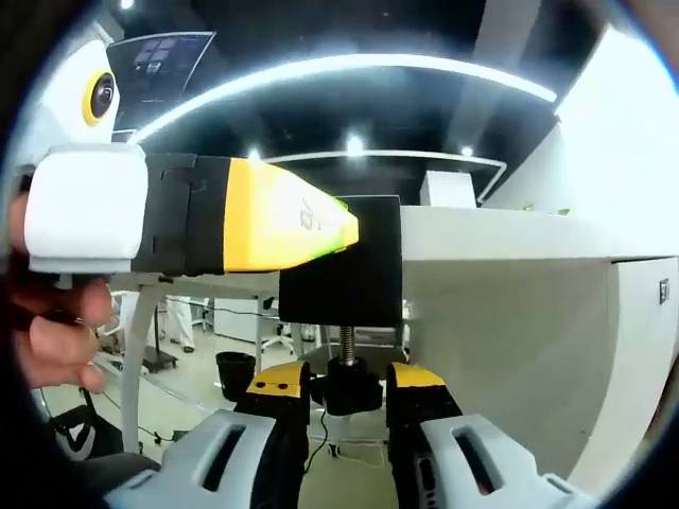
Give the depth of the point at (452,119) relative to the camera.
244 centimeters
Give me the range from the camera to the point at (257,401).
6 centimeters
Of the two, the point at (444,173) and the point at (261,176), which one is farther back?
the point at (444,173)
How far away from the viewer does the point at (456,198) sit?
307 centimeters
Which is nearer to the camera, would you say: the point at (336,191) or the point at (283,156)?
the point at (283,156)
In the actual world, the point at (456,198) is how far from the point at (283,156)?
276 centimeters
